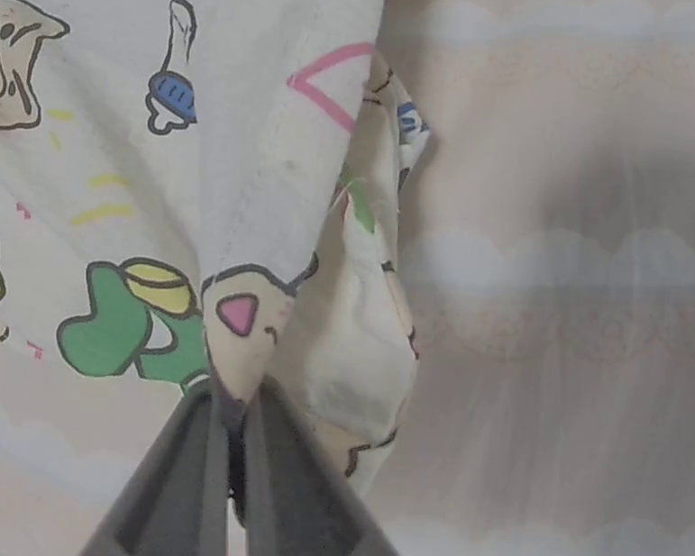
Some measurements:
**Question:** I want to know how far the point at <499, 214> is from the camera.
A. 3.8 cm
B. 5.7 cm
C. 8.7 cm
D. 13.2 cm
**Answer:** D

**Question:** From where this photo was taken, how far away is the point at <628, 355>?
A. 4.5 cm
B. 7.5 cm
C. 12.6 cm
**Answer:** C

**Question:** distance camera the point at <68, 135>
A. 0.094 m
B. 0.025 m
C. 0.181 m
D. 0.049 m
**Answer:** A

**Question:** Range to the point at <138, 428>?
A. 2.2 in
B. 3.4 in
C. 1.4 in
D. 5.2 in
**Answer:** D

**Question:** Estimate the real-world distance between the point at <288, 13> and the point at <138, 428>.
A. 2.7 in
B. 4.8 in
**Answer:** B

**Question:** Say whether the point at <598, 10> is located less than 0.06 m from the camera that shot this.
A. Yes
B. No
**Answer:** B

